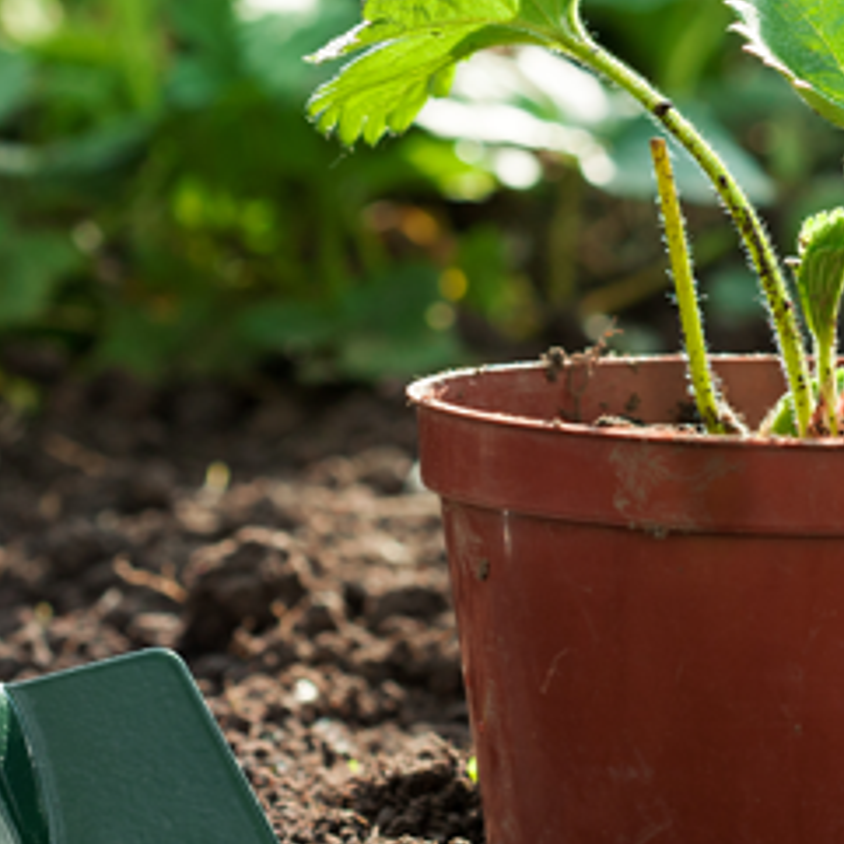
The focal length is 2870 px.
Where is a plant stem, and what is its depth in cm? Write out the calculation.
Pixel: (730, 204)
Endpoints: (590, 40), (814, 407)
Apparent size = √((814 - 590)² + (407 - 40)²) = 430 px
True size ≈ 6.7 cm
Distance = focal length × true size / apparent size = 2870 × 6.7 / 430 = 44.7 cm
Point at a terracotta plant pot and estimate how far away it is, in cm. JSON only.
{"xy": [782, 639], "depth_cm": 42.6}
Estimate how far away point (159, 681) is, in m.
0.504
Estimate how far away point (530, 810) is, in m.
0.450
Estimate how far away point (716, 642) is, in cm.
42.8
